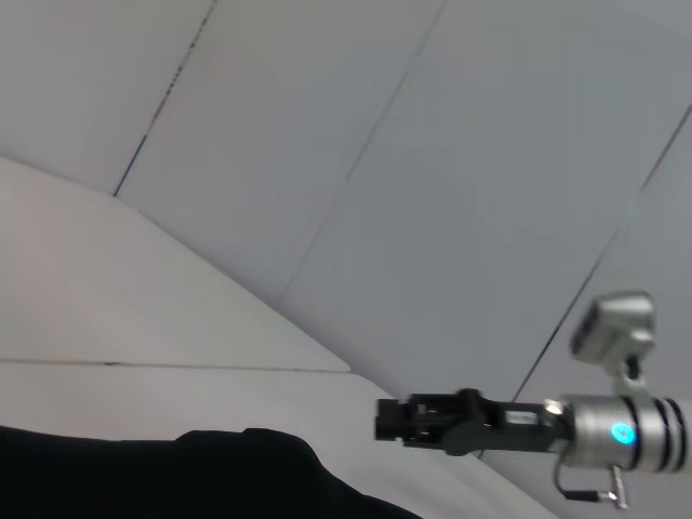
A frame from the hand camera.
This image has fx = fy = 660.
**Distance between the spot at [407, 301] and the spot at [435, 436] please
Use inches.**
Straight line: 17.1 in.

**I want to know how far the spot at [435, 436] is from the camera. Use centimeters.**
Approximately 50.2 cm.

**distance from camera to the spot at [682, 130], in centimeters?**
I'd say 81.8 cm.

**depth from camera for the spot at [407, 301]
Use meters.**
Estimated at 0.929 m.

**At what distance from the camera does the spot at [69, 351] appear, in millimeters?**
Around 497 mm.

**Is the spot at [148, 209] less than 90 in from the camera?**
yes

